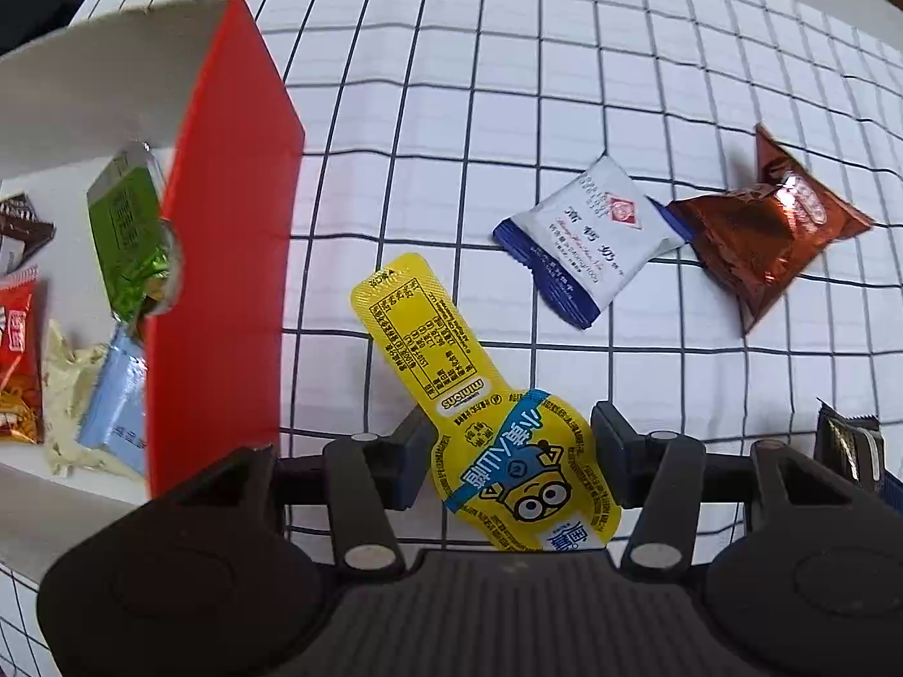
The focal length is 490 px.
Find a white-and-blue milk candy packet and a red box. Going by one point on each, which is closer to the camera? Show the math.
White-and-blue milk candy packet: pixel (587, 241), depth ~ 25.2 cm
Red box: pixel (219, 254), depth ~ 14.9 cm
Depths: 14.9 < 25.2
Closer to the camera: red box
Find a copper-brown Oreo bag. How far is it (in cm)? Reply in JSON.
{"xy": [769, 228], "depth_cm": 24.0}
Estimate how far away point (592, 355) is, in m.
0.24
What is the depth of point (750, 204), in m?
0.24
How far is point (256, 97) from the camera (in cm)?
16.7
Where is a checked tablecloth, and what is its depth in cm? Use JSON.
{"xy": [584, 58], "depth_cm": 28.1}
